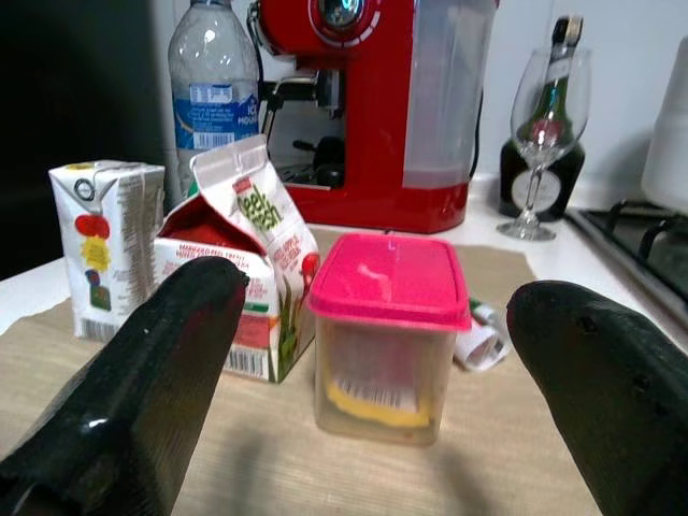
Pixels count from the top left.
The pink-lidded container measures 5.3 centimetres across.
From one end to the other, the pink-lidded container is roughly 9.7 centimetres.
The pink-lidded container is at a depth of 15.9 centimetres.
